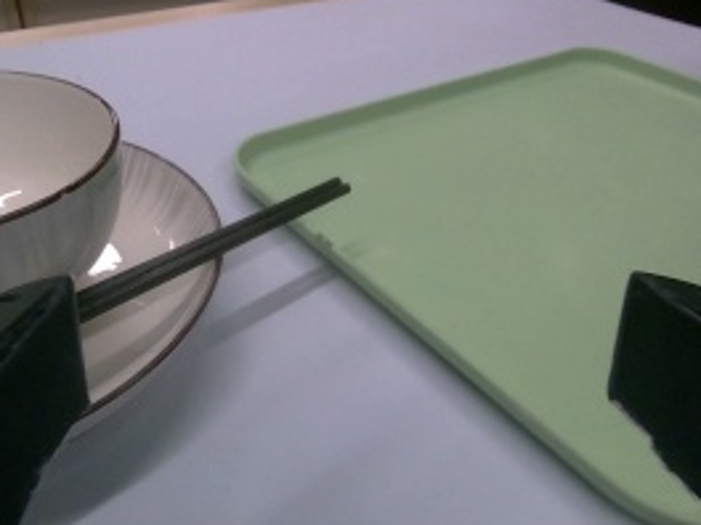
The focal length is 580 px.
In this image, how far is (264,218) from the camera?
8.56 inches

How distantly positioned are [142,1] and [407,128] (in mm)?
1532

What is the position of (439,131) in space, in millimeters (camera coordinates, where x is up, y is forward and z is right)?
(83, 373, 55)

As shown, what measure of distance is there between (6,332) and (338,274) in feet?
0.623

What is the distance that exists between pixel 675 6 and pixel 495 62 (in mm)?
426

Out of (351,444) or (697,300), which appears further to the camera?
(351,444)

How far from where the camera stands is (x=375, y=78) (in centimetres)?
43.8

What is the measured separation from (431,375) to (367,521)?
6.4 cm

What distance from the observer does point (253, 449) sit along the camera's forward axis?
0.183m

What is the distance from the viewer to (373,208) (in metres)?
0.295

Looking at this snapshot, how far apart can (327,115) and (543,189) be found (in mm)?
130

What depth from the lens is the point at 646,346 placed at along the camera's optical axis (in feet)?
0.285

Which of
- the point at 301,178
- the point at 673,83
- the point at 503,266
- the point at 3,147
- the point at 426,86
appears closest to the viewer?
the point at 3,147

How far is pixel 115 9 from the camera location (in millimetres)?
1559

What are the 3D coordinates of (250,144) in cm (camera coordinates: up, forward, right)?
(6.5, 31.2, -5.5)

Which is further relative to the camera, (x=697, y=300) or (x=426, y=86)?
(x=426, y=86)

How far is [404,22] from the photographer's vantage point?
555 millimetres

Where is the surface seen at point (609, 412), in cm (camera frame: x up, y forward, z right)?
(-5.4, 21.6, 9.1)

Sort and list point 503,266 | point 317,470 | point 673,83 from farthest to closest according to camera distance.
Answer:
point 673,83
point 503,266
point 317,470

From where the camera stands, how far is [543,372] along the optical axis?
0.226m

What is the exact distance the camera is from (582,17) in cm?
62.2

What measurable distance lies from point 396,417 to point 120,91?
0.950 feet

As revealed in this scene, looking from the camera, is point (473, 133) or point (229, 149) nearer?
point (229, 149)
